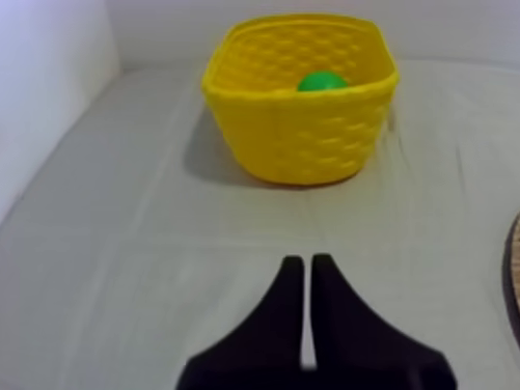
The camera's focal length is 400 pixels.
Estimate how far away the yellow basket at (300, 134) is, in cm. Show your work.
Physical span ≈ 17.7 cm
Opposite edges: (207, 99), (390, 99)
Span in pixels = 390 − 207 = 183 px
Distance from the camera = focal length × physical span ÷ span in pixels = 400 × 17.7 ÷ 183 = 38.7 cm
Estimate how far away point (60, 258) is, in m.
0.38
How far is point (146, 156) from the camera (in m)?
0.51
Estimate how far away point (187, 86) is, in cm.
65.2
